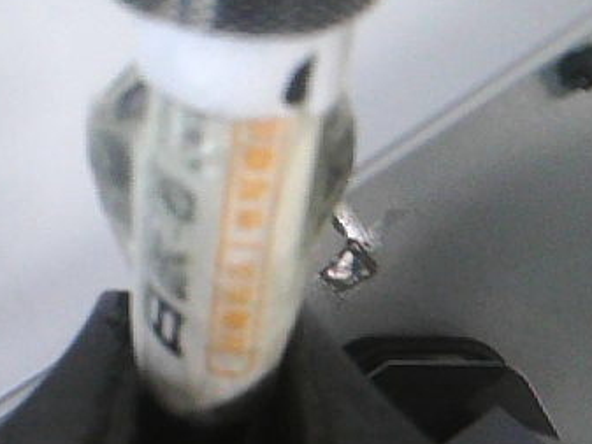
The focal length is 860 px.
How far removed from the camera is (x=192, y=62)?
75mm

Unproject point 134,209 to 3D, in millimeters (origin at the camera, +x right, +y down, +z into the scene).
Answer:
(-17, -1, 90)

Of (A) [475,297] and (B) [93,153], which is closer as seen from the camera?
(B) [93,153]

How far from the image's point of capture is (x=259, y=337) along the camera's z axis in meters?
0.096

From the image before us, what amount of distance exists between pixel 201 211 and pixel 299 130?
1.3 cm

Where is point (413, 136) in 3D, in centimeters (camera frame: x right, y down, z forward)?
(5.1, -3.8, 38.5)

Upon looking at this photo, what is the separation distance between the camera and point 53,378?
0.304ft

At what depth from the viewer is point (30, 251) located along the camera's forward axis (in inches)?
10.74

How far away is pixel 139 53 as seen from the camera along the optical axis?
0.078m

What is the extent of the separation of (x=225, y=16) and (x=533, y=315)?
1149mm

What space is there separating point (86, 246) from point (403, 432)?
0.222 meters

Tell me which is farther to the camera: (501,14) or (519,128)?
(519,128)

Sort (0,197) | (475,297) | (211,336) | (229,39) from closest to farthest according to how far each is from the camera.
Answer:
1. (229,39)
2. (211,336)
3. (0,197)
4. (475,297)

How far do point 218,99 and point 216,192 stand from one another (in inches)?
0.41

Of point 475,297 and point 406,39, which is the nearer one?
point 406,39

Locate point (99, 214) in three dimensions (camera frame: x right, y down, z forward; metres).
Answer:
(-0.066, -0.002, 0.283)

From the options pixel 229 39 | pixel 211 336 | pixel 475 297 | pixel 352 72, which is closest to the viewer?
pixel 229 39

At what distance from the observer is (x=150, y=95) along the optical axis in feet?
0.264

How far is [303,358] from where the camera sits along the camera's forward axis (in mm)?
102

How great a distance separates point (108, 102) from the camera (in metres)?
0.090

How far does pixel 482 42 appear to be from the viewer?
14.00 inches

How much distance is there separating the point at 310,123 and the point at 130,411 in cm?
3.6
